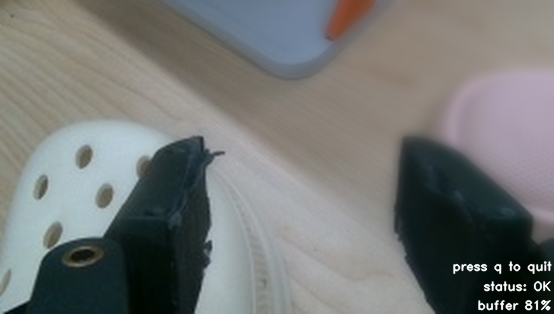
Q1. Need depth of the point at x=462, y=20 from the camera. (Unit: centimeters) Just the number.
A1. 27.5

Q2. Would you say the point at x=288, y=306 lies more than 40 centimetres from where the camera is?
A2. No

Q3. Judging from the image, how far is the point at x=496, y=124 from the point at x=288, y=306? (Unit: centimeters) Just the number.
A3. 11.6

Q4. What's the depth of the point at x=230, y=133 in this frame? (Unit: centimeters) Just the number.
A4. 25.2

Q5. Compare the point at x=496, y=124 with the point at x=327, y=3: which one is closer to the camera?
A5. point at x=496, y=124

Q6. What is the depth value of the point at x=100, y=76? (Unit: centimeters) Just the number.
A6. 28.2

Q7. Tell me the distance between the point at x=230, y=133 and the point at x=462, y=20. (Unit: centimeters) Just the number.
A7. 15.1

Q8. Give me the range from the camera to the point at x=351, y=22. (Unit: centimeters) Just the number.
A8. 26.2

